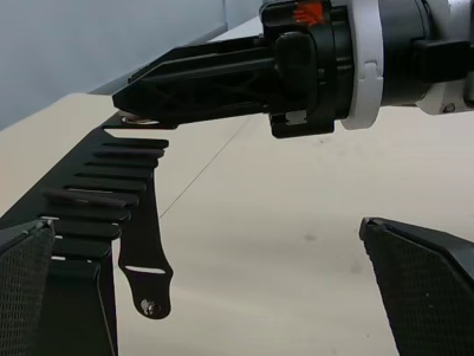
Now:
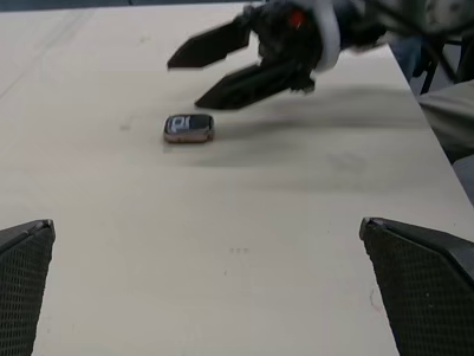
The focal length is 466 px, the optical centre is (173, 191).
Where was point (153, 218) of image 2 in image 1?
[341, 341]
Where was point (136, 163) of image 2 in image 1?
[321, 278]
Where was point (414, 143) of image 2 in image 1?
out of view
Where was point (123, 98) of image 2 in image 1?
[304, 203]
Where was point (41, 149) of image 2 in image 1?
[229, 248]
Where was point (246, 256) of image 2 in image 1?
out of view
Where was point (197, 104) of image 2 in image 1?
hidden
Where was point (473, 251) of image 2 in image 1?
on the gripper
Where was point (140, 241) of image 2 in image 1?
out of view
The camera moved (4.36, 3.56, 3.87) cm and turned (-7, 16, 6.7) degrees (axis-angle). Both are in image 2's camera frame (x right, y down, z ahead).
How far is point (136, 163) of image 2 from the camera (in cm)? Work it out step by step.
Match in image 1: (321, 278)
Lens distortion: small
With the camera's turn undone = (321, 278) rotated by (7, -16, -6.7) degrees = (191, 208)
Parallax in x = 191 - 136 = 55 px
Pixels from centre = 191 - 173 = 18 px
Depth = (focal length * move right - pixels from centre * move ahead) / parallax = (466 * 4.36 - 18 * 3.87) / 55 = (2031.76 - 69.66) / 55 = 1962.1 / 55 = 35.7 cm
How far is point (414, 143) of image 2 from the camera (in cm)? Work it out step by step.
Match in image 1: out of view, so can't triangulate
Depth ≈ 34.5 cm
